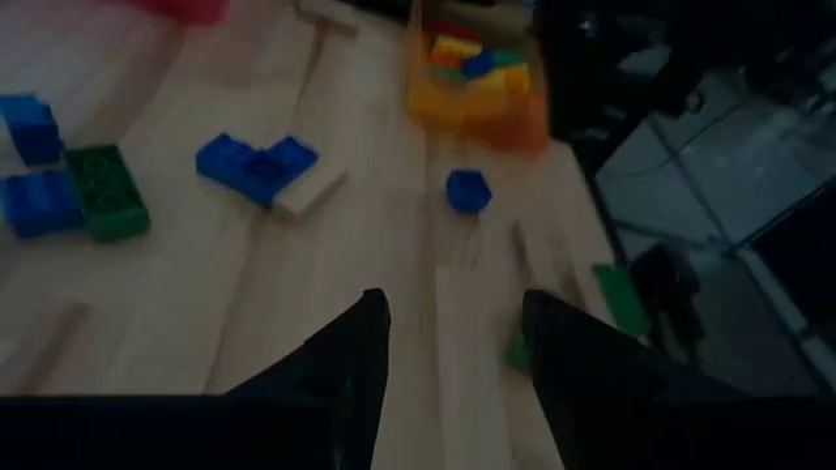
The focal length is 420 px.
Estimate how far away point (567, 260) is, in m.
0.40
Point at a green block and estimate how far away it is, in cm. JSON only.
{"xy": [118, 219], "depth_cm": 25.5}
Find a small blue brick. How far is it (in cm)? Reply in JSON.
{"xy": [468, 193], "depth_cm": 38.0}
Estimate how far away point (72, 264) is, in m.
0.25
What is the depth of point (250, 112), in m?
0.38
